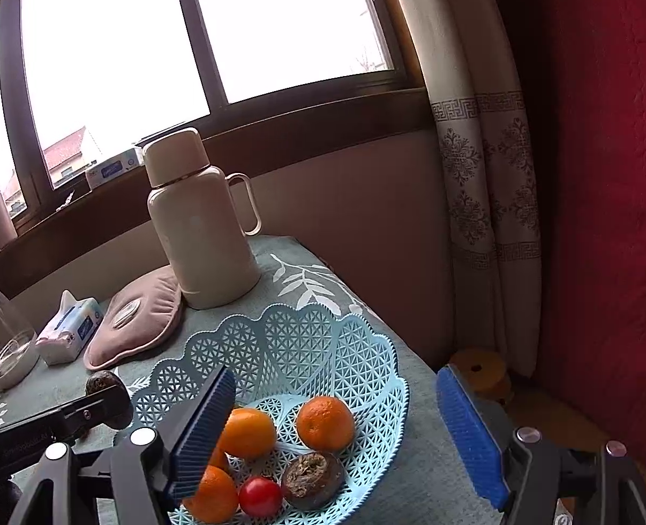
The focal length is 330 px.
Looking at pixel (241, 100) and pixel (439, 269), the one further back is pixel (439, 269).
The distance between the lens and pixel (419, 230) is 90 cm.
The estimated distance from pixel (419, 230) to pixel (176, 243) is 67 cm.
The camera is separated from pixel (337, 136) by 74 cm.
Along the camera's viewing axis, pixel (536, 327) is 84 cm out.
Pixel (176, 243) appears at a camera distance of 42 cm.
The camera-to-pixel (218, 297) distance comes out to 45 cm.
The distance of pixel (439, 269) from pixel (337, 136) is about 51 cm.
